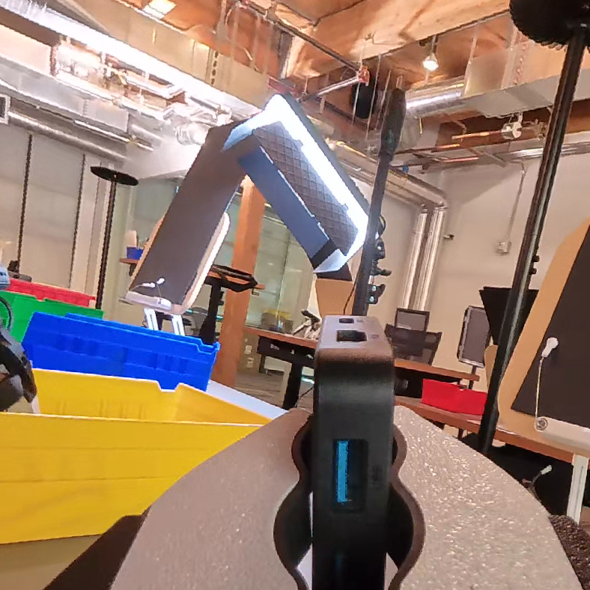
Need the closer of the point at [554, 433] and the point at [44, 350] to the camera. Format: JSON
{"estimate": "point at [554, 433]"}
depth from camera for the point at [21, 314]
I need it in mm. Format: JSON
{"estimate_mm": 1487}
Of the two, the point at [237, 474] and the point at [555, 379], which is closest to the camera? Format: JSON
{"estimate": "point at [237, 474]"}
